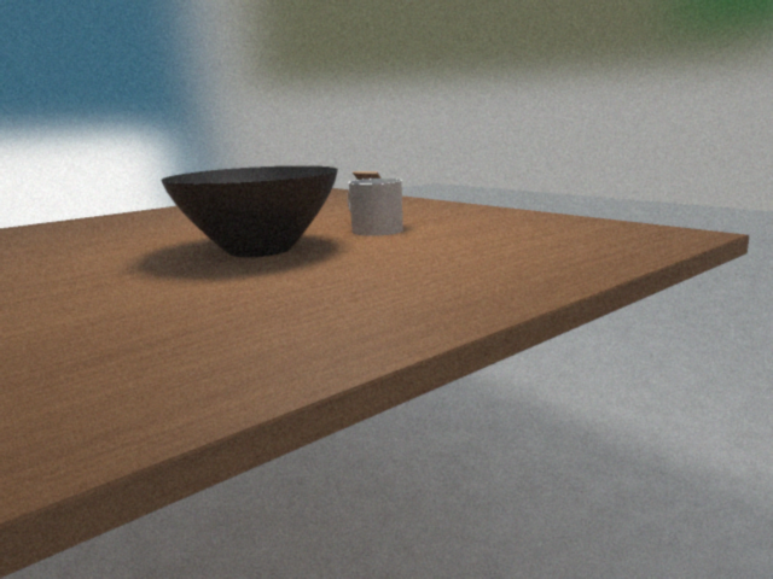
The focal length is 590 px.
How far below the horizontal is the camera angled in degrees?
16°

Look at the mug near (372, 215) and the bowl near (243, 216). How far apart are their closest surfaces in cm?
5.1 centimeters

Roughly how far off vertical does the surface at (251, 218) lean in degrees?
35°

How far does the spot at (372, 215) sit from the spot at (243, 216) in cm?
24.6 centimeters

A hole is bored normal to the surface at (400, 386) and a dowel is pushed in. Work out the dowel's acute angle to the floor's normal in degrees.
90°

